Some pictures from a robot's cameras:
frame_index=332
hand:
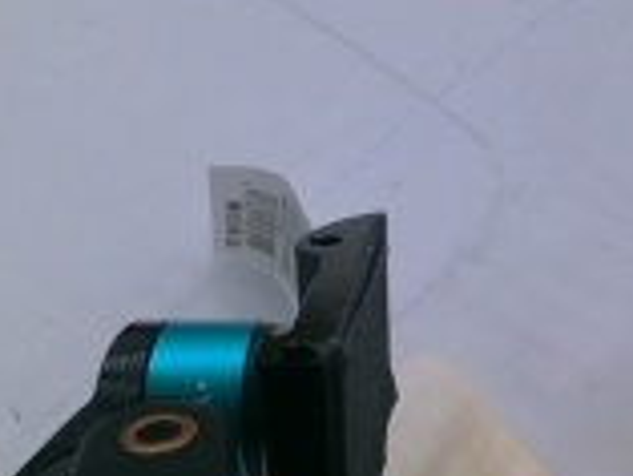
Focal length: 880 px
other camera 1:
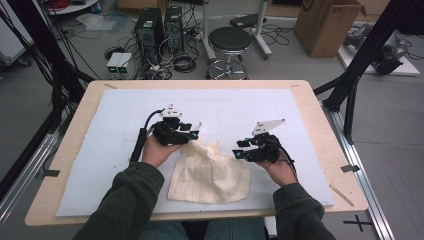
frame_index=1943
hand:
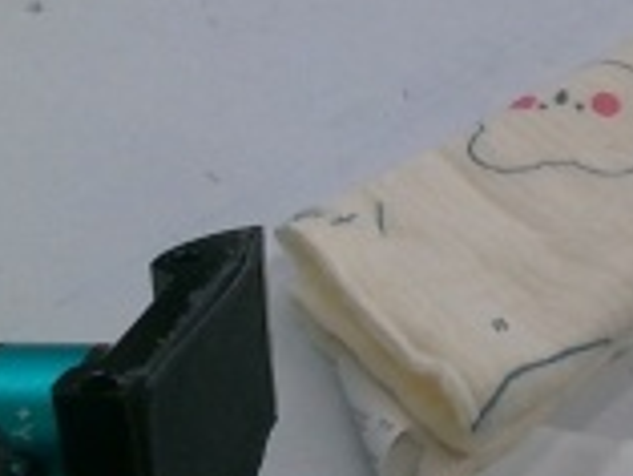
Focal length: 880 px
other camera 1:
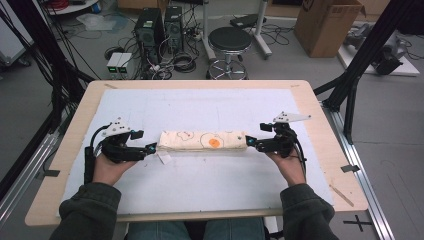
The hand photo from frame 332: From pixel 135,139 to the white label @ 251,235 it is 46 mm.
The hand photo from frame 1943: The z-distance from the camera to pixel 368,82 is 276 mm.
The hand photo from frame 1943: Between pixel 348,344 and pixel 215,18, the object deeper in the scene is pixel 215,18.
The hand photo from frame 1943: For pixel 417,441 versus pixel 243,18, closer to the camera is pixel 417,441.
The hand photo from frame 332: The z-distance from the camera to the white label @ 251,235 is 205 mm.
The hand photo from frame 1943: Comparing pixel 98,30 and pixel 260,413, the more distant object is pixel 98,30.
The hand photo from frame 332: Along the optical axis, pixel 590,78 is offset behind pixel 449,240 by 36 mm.
